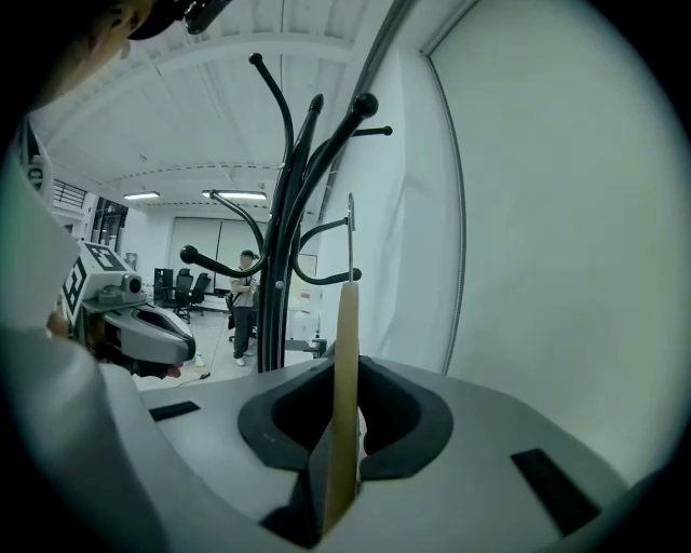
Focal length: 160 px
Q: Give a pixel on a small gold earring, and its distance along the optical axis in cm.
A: I can't tell, because I don't see any small gold earring.
Q: Which of the rack and the point at x=261, y=188 is at the greater distance from the camera? Answer in a sentence.
A: The point at x=261, y=188 is more distant.
